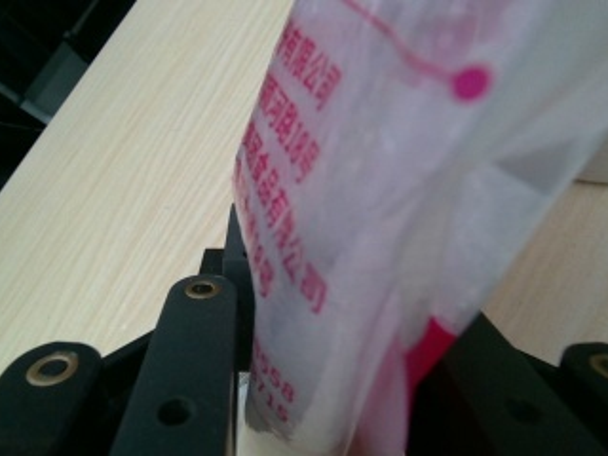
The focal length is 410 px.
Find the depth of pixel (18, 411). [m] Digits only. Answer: 0.05
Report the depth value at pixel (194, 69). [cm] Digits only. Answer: 31
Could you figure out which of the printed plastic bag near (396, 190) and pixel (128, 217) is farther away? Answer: pixel (128, 217)
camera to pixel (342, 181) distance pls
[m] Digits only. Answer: 0.06
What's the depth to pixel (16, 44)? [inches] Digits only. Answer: 53
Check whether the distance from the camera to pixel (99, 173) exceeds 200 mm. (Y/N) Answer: Y
